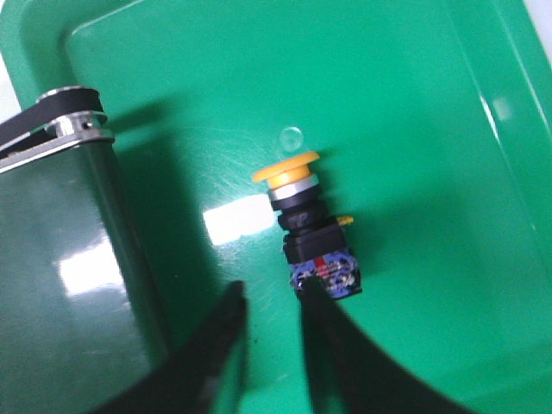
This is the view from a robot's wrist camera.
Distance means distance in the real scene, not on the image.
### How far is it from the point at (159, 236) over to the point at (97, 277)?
6.5 centimeters

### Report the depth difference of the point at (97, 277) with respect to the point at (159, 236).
-6.3 centimeters

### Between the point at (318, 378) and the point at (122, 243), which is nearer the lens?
the point at (318, 378)

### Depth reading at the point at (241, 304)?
10.7 centimeters

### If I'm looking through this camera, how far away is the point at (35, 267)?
19.1 centimeters

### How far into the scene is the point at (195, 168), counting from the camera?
25.1 centimeters

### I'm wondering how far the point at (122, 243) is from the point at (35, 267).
4.0 centimeters

